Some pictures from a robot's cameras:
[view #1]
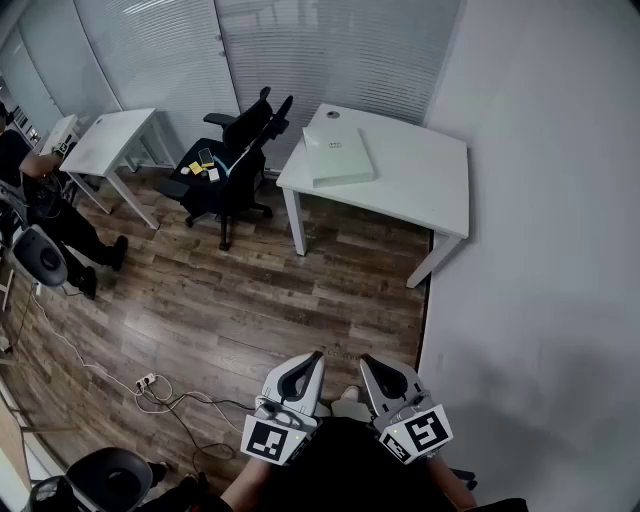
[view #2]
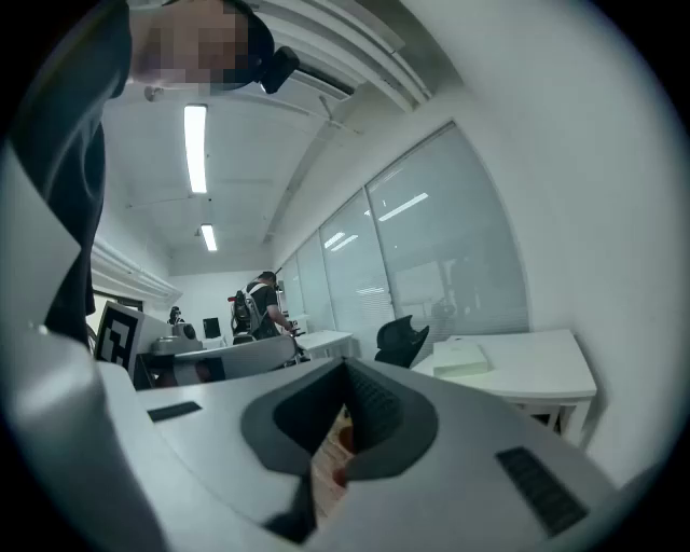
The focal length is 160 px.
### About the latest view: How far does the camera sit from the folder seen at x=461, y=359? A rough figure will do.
0.6 m from the camera.

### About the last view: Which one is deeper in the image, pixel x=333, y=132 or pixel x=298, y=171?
Pixel x=298, y=171.

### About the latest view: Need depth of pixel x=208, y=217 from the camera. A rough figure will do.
2.8 m.

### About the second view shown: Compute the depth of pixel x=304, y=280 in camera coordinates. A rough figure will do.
The depth is 3.1 m.

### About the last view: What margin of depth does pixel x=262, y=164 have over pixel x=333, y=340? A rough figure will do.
Pixel x=262, y=164 sits 0.3 m further back.

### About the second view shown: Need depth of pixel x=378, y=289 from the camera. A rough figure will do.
Maybe 1.6 m.

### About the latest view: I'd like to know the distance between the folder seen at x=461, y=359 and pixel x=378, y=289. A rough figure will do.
~1.1 m

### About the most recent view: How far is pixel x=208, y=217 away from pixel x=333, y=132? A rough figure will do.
Approximately 3.0 m.

